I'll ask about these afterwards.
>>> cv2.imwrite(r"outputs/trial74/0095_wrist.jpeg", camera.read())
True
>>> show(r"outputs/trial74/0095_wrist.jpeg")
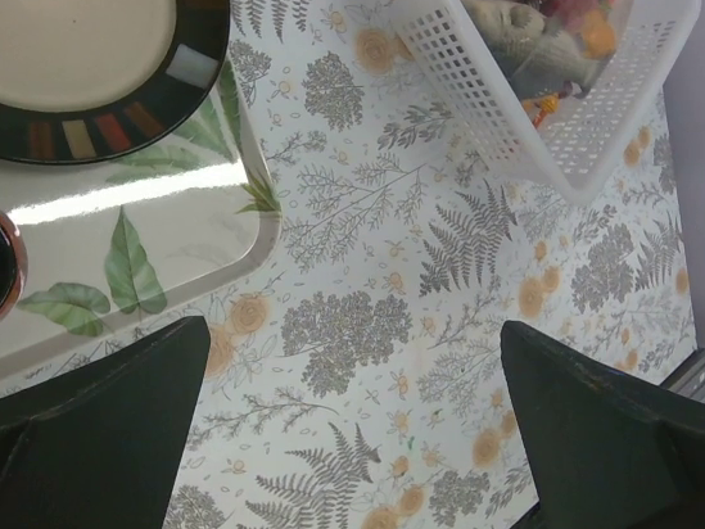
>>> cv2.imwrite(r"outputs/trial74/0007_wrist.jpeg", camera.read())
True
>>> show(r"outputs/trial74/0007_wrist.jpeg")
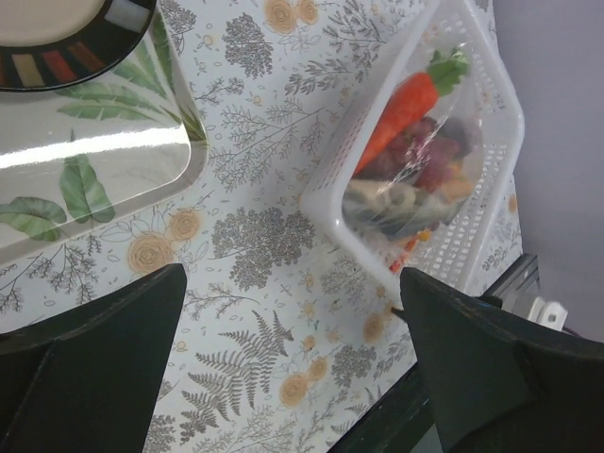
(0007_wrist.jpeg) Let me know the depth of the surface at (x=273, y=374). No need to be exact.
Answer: About 17 in
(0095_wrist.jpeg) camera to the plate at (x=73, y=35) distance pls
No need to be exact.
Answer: About 12 in
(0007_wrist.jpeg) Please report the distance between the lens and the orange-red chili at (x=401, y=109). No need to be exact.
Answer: About 15 in
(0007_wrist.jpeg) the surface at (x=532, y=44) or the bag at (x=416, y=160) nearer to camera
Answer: The bag at (x=416, y=160)
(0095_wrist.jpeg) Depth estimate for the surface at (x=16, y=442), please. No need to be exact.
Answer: About 3 in
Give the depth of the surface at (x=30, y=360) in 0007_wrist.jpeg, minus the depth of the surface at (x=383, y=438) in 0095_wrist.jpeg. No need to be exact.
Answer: -15 in
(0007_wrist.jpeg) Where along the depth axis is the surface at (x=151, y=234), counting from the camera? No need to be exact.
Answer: About 13 in
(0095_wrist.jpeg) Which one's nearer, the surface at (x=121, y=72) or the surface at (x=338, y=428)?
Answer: The surface at (x=121, y=72)
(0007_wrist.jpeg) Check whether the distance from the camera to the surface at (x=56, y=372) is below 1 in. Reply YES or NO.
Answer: NO
